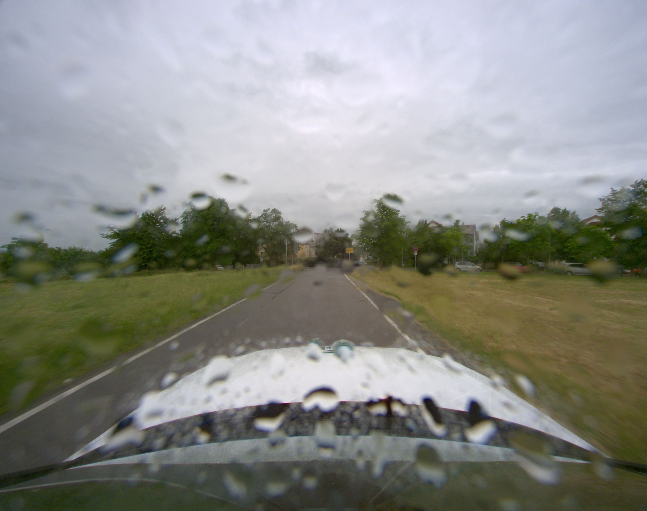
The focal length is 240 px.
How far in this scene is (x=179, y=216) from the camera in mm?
32595

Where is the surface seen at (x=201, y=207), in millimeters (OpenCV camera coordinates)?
(-16710, -6050, 31879)

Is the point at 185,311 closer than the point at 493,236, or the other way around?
the point at 185,311

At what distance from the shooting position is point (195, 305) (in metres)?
7.31

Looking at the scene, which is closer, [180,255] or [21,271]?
[180,255]

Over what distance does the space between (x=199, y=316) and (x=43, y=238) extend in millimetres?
48126

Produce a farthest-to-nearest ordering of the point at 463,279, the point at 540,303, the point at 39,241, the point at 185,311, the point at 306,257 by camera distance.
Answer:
the point at 306,257, the point at 39,241, the point at 463,279, the point at 540,303, the point at 185,311

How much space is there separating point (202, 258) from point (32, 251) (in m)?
26.3

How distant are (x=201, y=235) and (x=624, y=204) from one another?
5005cm

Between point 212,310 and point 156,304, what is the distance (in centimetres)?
144

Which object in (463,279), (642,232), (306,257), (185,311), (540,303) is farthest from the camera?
(306,257)

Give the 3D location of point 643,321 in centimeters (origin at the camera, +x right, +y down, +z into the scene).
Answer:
(699, 148, 537)

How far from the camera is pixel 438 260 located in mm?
45210

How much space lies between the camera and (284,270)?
62.5 ft

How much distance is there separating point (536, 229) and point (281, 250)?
33269 mm

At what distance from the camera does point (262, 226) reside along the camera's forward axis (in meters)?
36.4

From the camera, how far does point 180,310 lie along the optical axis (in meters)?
6.87

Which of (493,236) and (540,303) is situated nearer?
(540,303)

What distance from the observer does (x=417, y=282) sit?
13.2m

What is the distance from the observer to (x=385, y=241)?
28.8 meters

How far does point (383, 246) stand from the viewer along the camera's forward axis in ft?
102

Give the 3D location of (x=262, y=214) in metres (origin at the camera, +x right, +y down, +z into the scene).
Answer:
(-10.33, -6.23, 38.51)

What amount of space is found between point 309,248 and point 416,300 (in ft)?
183
